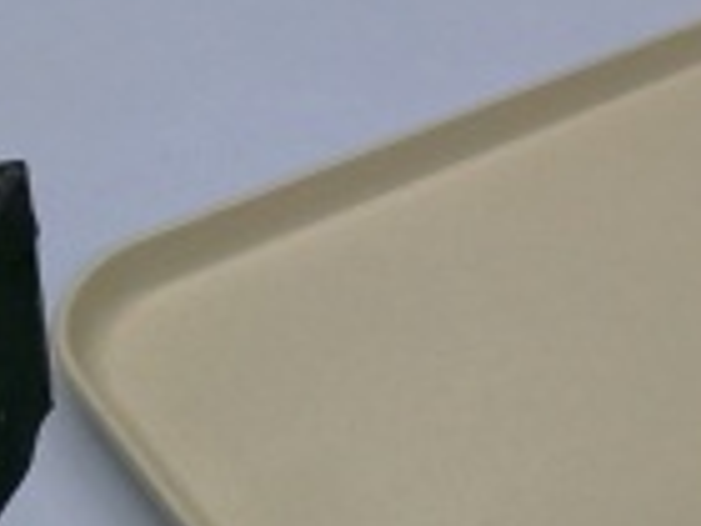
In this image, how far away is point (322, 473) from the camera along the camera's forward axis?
0.219m

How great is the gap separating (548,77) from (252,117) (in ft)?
0.293

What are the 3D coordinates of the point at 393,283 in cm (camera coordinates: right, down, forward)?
(1.1, 0.5, 26.5)

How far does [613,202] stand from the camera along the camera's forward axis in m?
0.295

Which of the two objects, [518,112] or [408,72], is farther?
[408,72]

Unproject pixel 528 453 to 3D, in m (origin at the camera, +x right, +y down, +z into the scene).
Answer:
(0.037, 0.039, 0.225)

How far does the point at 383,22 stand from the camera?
0.380 m

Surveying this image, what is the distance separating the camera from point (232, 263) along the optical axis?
26.7 centimetres

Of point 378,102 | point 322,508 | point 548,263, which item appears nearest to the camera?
point 322,508

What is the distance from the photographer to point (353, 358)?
0.244 meters

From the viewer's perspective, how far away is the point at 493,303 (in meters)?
0.260

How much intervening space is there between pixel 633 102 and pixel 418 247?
10.5 centimetres

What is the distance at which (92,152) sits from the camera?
30.9 centimetres

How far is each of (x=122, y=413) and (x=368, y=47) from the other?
180 millimetres

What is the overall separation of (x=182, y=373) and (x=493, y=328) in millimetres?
72

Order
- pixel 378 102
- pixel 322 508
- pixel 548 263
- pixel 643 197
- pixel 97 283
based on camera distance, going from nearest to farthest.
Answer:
pixel 322 508 < pixel 97 283 < pixel 548 263 < pixel 643 197 < pixel 378 102

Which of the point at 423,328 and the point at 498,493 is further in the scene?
the point at 423,328

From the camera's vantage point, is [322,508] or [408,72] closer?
[322,508]

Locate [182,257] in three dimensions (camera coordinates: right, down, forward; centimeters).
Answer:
(-3.9, -0.1, 26.0)

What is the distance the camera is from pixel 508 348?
249 millimetres

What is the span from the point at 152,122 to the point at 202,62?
39mm

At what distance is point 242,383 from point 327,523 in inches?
1.59

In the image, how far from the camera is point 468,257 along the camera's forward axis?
0.896ft
